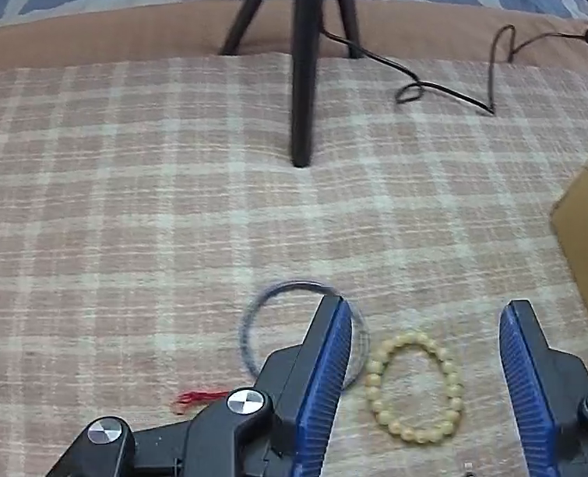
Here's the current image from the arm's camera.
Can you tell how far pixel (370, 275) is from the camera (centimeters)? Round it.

29 cm.

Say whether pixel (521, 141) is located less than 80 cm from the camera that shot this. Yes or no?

yes

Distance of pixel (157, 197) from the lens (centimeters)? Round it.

Around 31 cm.

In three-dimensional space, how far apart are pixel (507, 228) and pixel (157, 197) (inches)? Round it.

Straight line: 9 in.

